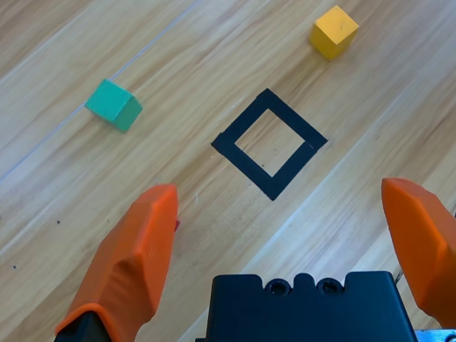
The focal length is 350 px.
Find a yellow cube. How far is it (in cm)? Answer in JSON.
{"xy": [335, 31], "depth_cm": 41.3}
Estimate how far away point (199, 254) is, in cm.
39.5
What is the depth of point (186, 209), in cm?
40.6
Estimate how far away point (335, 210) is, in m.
0.408
